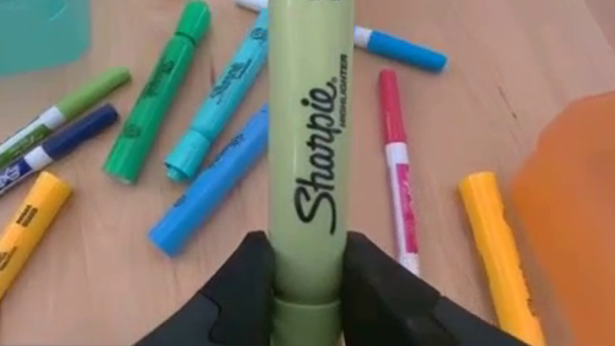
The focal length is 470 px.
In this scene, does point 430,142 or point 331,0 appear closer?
point 331,0

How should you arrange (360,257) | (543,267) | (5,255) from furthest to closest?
1. (543,267)
2. (5,255)
3. (360,257)

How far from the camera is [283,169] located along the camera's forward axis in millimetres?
95

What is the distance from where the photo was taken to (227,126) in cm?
27.3

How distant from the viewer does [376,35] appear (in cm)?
28.8

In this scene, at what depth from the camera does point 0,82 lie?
0.920 ft

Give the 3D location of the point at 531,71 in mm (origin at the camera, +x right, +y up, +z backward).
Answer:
(133, 61, -296)

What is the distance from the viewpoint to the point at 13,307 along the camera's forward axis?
233mm

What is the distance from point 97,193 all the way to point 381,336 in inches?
8.83

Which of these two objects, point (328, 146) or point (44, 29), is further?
point (44, 29)

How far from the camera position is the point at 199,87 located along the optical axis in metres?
0.284

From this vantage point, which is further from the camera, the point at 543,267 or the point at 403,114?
the point at 403,114

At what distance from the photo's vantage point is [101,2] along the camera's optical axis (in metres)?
0.304

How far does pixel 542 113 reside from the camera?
0.287 m

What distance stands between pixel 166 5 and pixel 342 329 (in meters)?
0.272

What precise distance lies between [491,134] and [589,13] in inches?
4.33

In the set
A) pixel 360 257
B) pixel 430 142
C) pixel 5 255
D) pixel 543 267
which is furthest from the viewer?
pixel 430 142

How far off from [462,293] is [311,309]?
0.174 metres

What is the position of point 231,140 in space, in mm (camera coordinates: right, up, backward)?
(-42, 18, -259)

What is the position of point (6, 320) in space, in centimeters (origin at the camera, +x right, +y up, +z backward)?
(-15.8, -7.8, -23.0)

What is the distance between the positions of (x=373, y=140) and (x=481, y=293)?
99 millimetres

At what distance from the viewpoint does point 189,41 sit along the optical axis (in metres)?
0.280
